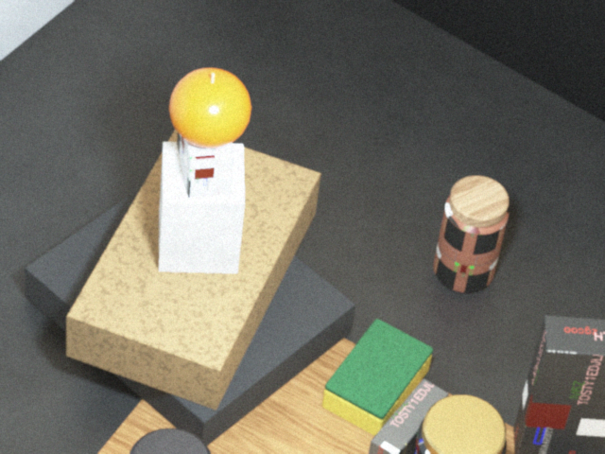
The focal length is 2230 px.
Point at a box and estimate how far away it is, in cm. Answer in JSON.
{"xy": [190, 310], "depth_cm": 202.8}
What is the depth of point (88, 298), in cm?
202.7
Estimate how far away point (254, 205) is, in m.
2.115
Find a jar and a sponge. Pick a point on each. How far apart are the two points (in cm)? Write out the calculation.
Jar: pixel (471, 234), depth ~ 213.6 cm
Sponge: pixel (376, 376), depth ~ 208.8 cm
Gap across the image ~ 16.2 cm
Depth gap = 213.6 - 208.8 = 4.8 cm
Straight-line distance = sqrt(gap across the image**2 + depth gap**2) = sqrt(16.2**2 + 4.8**2) = 16.9 cm
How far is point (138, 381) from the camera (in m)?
2.046
